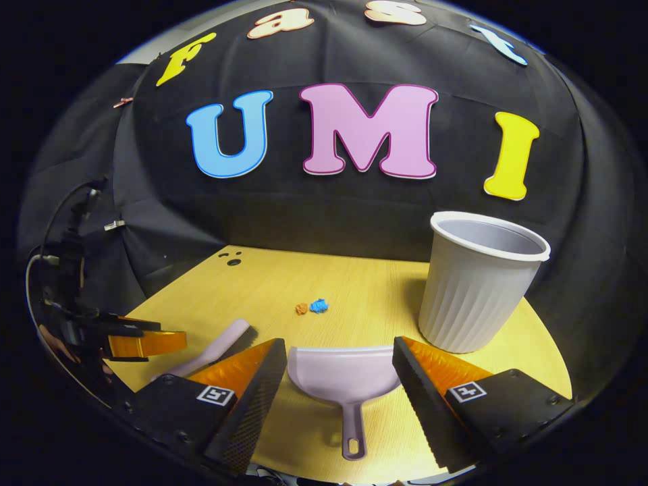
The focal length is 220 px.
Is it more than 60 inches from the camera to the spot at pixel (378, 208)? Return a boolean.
False
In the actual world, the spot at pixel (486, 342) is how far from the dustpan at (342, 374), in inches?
Approximately 11.2 inches
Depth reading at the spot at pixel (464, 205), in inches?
Approximately 23.0 inches
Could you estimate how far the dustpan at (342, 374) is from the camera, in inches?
Approximately 12.3 inches
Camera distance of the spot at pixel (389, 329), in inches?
Approximately 16.5 inches
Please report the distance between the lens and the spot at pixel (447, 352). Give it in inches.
Approximately 12.7 inches
